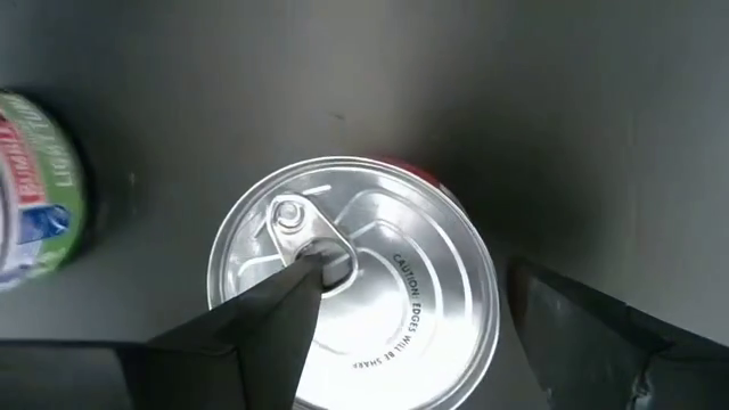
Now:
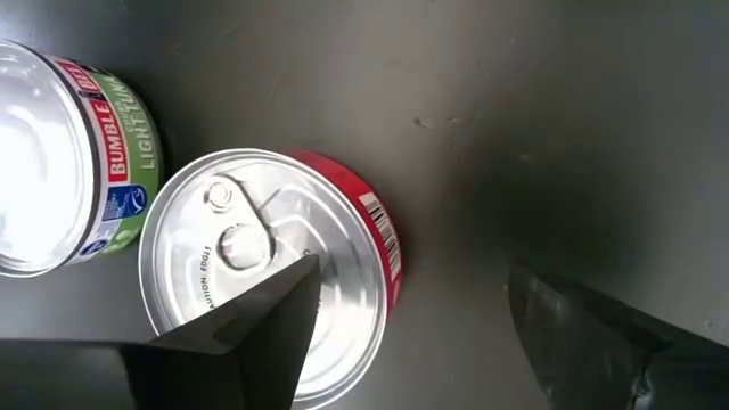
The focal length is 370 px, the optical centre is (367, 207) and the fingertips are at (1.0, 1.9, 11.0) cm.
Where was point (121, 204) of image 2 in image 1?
[38, 225]
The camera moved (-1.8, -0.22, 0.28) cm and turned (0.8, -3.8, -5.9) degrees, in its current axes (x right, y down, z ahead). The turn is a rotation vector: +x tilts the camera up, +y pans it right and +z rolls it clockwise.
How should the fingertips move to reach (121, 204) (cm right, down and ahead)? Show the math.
Same point in image 1: (38, 225)
Lens distortion: small
With the camera's turn undone = (38, 225) rotated by (-0.8, 3.8, 5.9) degrees = (79, 198)
Parallax in x = 79 - 121 = -42 px
Pixels from centre = 79 - 367 = -288 px
Depth = (focal length * move right - pixels from centre * move ahead) / parallax = (370 * (-1.8) - (-288) * 0.28) / (-42) = (-666 - (-80.64)) / (-42) = -585.36 / (-42) = 13.9 cm
Right of the camera: about -9.4 cm
Down from the camera: about -0.1 cm
From the fingertips = (right, down, depth) - fingertips = (-9.4, -0.1, 13.9) - (1.0, 1.9, 11.0) = (-10.4, -2.0, 2.9) cm
If I closed now, would that point be between the fingertips? no
